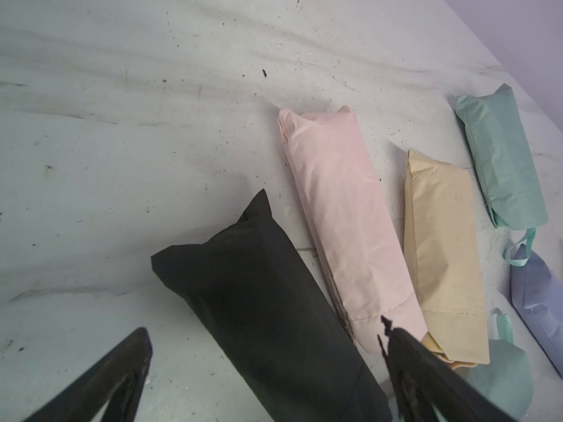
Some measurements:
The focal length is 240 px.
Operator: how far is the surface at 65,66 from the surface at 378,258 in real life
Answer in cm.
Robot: 22.8 cm
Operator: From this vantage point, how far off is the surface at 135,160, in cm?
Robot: 14.6 cm
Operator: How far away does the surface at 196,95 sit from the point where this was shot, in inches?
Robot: 6.7 in
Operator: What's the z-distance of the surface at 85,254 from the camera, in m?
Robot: 0.127 m
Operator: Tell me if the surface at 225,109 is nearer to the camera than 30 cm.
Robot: yep
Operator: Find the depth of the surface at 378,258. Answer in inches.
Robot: 6.6 in
